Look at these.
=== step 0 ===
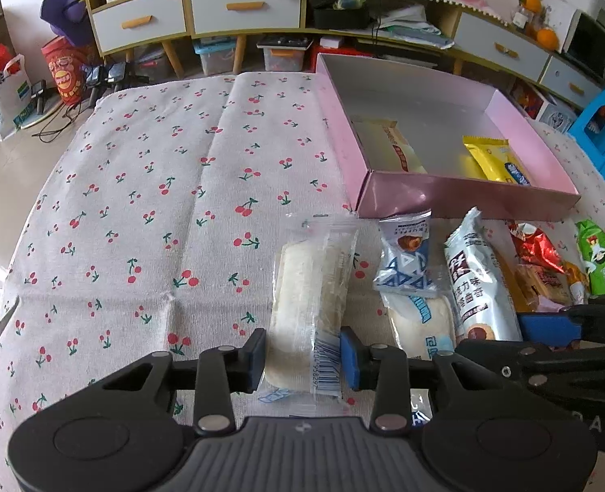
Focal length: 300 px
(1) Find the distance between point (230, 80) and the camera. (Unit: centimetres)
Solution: 32.2
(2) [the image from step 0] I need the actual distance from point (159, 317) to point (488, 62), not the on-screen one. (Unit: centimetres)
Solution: 129.5
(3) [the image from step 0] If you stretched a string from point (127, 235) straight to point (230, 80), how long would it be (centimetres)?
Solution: 23.6
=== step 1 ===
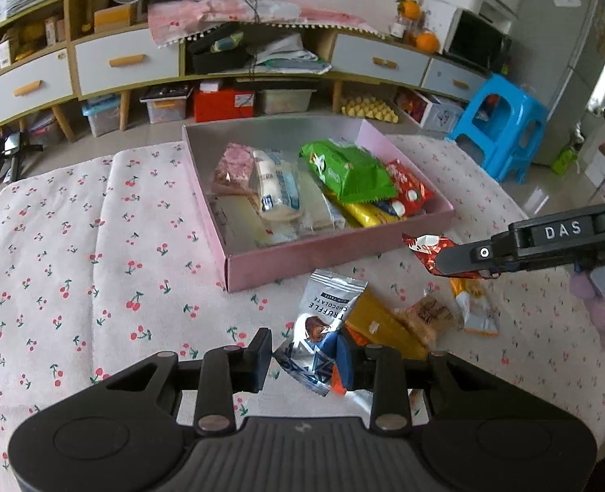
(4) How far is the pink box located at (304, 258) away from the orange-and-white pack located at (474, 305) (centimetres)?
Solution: 17.0
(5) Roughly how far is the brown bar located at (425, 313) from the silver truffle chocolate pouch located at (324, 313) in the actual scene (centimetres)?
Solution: 12.2
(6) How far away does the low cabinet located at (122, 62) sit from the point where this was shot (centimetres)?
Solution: 70.1
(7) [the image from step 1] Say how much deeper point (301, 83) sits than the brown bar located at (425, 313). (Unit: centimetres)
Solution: 80.6
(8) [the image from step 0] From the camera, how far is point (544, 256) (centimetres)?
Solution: 17.7
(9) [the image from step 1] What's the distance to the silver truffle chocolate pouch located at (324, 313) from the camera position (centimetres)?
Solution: 14.3
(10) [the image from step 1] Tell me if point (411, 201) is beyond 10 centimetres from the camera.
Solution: Yes.
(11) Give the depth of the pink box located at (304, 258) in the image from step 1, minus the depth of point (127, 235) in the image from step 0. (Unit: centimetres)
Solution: 3.9
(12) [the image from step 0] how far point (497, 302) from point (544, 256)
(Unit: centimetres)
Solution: 9.9
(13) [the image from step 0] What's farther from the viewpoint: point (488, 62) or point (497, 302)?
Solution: point (488, 62)
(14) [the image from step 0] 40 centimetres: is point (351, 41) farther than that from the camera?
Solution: Yes.
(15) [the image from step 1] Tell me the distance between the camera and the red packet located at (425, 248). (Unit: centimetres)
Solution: 20.6
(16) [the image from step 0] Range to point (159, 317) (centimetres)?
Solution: 16.3
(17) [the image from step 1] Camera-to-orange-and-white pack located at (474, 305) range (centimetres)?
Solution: 25.2
